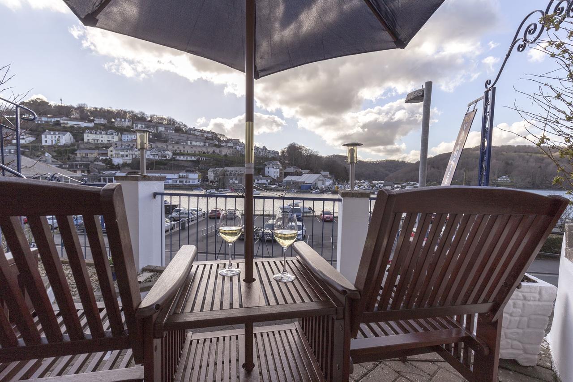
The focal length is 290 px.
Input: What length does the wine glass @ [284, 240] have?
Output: 23.3 centimeters
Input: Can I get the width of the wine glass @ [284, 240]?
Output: 6.9 centimeters
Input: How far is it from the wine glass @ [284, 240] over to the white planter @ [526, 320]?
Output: 107.6 centimeters
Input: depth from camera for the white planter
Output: 119.7 centimeters
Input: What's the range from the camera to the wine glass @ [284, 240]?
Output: 97.3 centimeters
